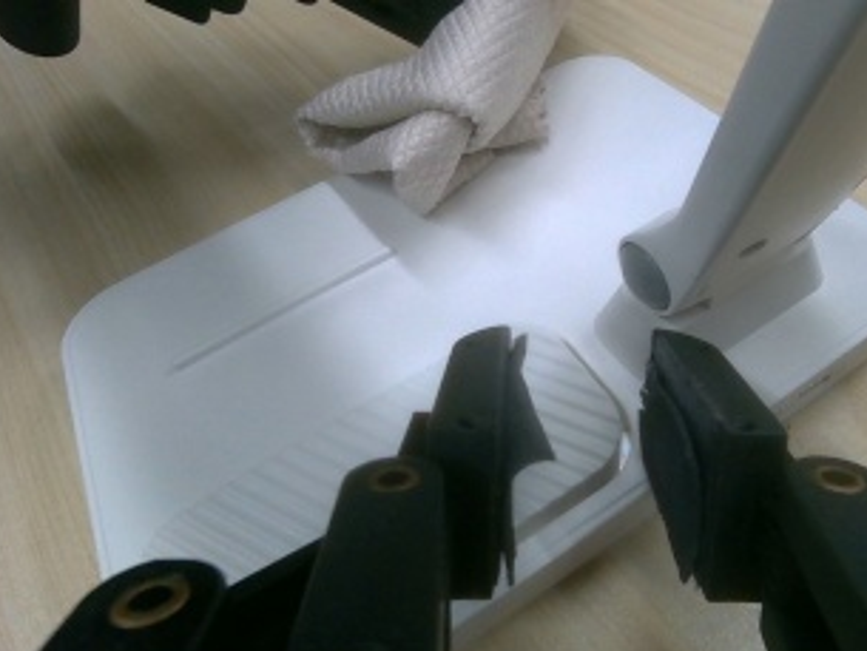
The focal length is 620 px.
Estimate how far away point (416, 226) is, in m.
0.154
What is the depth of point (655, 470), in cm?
9.4
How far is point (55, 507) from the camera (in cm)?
13.8
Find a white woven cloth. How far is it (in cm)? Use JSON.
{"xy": [413, 120], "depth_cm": 14.4}
